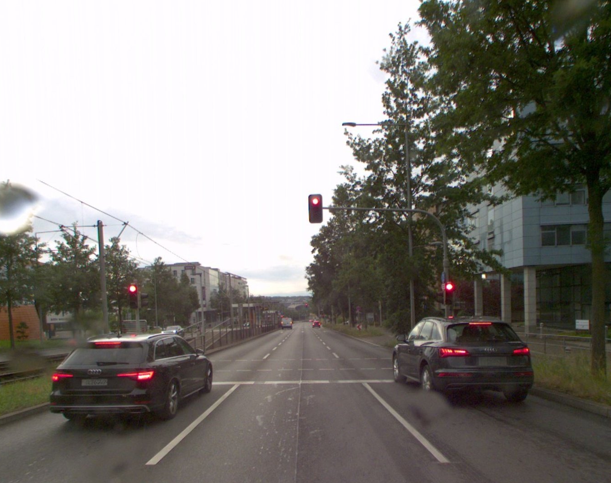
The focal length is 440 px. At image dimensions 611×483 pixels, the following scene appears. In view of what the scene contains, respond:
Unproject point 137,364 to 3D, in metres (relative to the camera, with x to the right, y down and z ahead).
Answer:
(-2.54, 1.82, 6.36)

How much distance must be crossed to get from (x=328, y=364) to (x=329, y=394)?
22.6 ft

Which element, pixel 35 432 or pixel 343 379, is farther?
pixel 343 379

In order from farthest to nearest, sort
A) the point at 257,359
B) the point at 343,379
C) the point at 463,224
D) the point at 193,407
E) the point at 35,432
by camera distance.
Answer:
the point at 463,224, the point at 257,359, the point at 343,379, the point at 193,407, the point at 35,432

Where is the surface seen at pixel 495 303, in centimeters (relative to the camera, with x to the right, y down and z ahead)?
(2569, 839, 5977)

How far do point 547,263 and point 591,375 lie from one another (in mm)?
33638

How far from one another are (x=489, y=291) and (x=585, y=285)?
843 inches

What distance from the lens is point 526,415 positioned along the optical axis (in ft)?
22.2

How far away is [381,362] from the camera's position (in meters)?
16.3

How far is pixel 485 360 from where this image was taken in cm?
752

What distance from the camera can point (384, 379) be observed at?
11459 mm

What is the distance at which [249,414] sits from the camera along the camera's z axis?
707 cm

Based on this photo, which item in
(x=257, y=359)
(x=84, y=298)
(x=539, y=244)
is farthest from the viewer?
(x=84, y=298)

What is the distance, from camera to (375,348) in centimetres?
2444

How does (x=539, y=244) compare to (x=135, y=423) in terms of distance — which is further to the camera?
(x=539, y=244)

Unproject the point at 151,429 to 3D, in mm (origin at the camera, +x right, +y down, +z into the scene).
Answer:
(-2285, 2721, 6066)

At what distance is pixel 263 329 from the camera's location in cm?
5835

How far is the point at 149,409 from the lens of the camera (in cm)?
617

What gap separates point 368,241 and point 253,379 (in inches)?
483

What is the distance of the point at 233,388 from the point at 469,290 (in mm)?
56452

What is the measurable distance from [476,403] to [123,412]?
20.5 feet

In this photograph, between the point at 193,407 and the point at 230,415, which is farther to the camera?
the point at 193,407

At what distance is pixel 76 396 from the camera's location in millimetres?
6054
